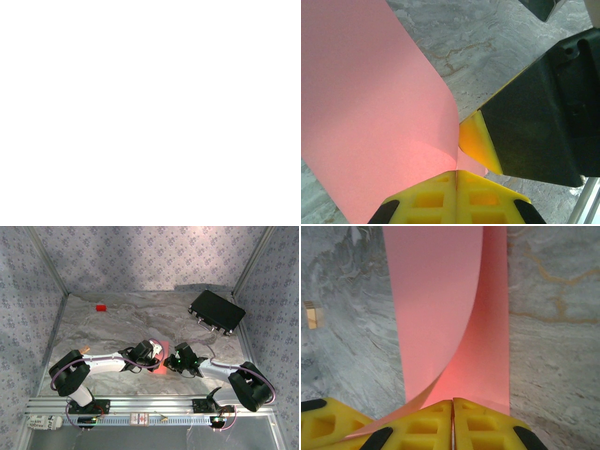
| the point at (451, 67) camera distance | 15.9 cm |
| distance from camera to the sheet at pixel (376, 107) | 12.9 cm |
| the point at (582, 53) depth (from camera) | 7.3 cm |
